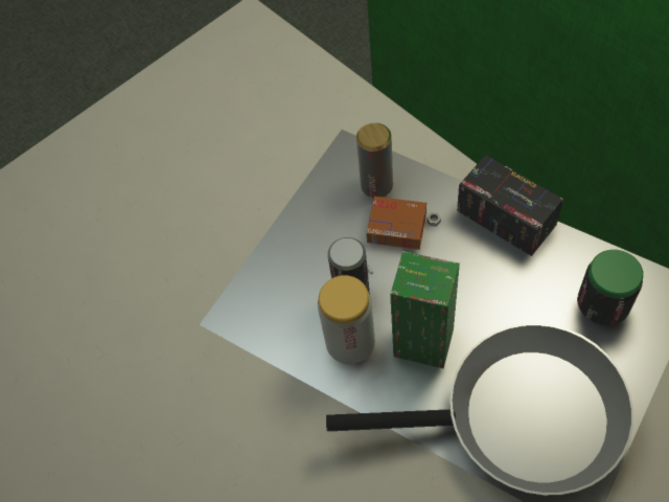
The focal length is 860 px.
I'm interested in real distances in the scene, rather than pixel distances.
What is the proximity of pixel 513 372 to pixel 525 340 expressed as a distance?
0.049 m

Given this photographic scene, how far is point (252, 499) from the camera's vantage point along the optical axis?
1.158m

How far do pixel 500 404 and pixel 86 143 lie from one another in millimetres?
829

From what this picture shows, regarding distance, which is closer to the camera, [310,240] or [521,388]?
[521,388]

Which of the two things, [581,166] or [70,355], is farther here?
[581,166]

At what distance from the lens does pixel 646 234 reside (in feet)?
5.625

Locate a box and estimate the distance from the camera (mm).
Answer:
(508, 204), 1275 mm

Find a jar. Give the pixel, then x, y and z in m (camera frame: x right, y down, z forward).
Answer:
[346,319], at (0.016, 0.089, 1.122)

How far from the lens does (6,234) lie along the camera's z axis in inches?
55.54

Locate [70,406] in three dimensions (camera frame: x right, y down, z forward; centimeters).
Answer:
(-38.3, 22.5, 124.8)

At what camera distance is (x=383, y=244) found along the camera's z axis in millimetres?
1340

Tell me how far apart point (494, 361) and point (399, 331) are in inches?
6.28

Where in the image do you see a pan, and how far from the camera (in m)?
[529,410], 1.185 m

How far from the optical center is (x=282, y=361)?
1.257 meters

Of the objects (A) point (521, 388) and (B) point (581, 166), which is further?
(B) point (581, 166)

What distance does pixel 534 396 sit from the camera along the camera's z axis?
1195mm

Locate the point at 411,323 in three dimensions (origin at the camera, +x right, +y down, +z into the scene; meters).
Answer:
(0.101, 0.096, 1.133)

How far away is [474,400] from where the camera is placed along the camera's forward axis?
1.199 m

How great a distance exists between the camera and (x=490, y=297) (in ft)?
4.206

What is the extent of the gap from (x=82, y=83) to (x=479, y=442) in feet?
6.712
